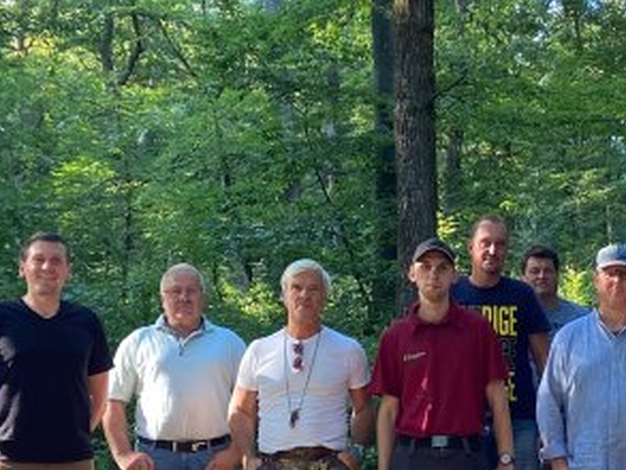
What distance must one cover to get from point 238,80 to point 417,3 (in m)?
4.11

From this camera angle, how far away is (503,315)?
5504 mm

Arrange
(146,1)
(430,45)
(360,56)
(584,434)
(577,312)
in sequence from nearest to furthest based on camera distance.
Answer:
1. (584,434)
2. (577,312)
3. (430,45)
4. (360,56)
5. (146,1)

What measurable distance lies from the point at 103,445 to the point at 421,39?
4.22m

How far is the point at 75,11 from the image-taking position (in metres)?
16.7

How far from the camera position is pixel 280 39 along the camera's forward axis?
12.1m

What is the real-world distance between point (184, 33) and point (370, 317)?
16.2 m

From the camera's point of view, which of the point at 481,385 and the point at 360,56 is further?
the point at 360,56

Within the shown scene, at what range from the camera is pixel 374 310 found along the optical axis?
11819 millimetres

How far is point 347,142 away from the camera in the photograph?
1181 centimetres

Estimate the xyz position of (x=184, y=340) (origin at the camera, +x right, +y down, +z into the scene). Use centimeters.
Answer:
(-61, 52, 539)

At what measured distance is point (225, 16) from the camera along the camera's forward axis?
42.7 ft

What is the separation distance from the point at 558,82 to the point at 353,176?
2644mm

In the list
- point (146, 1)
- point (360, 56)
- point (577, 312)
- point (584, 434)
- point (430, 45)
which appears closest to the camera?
point (584, 434)

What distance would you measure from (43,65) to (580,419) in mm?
22658

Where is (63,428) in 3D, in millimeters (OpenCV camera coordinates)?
(-1124, 893, 5128)

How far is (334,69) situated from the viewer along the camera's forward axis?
13099 mm

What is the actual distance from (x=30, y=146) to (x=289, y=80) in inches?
218

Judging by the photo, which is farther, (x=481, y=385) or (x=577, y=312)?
(x=577, y=312)

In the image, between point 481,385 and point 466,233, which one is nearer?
point 481,385

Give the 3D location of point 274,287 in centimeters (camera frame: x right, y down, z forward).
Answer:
(-47, 68, 1401)

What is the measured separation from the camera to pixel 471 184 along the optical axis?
1583cm

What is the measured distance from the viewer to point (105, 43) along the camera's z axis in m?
29.7
